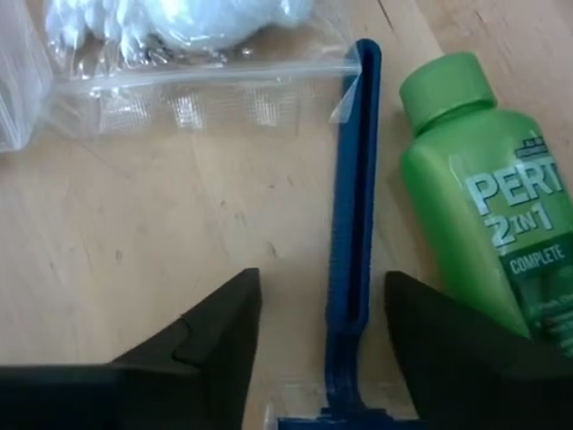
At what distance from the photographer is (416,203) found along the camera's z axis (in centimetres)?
9.6

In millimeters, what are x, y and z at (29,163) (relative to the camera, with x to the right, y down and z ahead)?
(-73, -15, 109)

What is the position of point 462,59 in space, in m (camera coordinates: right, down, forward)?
(0.043, -0.038, 0.094)

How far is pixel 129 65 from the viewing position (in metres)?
0.114

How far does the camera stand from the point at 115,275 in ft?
0.339

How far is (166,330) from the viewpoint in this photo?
70mm

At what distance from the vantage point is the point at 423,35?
0.119m

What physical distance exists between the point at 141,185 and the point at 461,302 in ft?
0.287

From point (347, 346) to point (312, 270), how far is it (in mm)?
22

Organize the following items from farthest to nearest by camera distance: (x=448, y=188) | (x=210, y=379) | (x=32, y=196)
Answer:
1. (x=32, y=196)
2. (x=448, y=188)
3. (x=210, y=379)

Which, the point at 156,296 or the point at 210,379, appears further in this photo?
the point at 156,296

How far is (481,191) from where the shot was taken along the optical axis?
3.28 inches

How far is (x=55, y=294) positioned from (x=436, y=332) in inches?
3.73

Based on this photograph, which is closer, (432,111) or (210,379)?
(210,379)

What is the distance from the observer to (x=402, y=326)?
3.60 inches

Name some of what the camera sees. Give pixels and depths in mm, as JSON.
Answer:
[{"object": "thin blue razor", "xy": [350, 215], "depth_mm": 104}, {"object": "green bottle", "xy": [523, 240], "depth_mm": 80}]

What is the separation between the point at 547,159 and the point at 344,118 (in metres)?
0.052

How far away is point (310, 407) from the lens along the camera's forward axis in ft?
0.321
